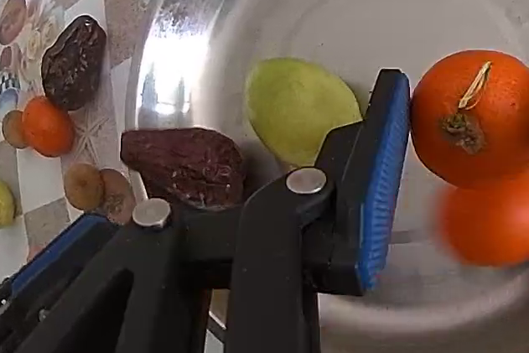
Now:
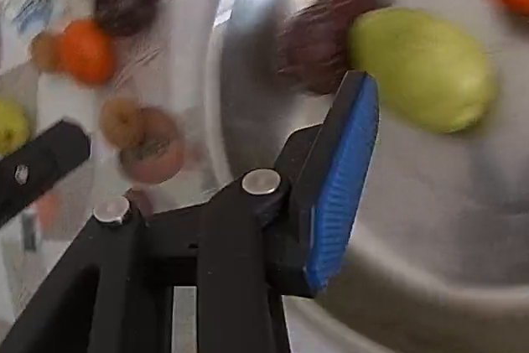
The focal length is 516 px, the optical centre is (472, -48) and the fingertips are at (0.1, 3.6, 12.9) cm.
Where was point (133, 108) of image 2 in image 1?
[91, 172]
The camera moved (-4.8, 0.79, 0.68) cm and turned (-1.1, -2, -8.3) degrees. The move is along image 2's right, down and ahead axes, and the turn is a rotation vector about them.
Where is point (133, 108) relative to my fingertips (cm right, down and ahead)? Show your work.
In image 1: (91, 172)
Lens distortion: too large to triangulate
Estimated depth: about 20.5 cm
Right of the camera: about -16.7 cm
Down from the camera: about 7.7 cm
From the fingertips = (right, down, depth) - fingertips = (-16.7, 7.7, 20.5) - (0.1, 3.6, 12.9) = (-16.8, 4.1, 7.6) cm
Would the fingertips close on that exact spot? no
